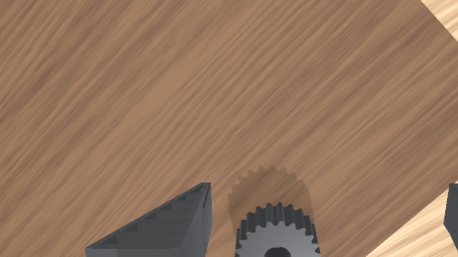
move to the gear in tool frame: 1.7 centimeters to the left, then 4.2 centimeters down, then 4.3 centimeters forward.
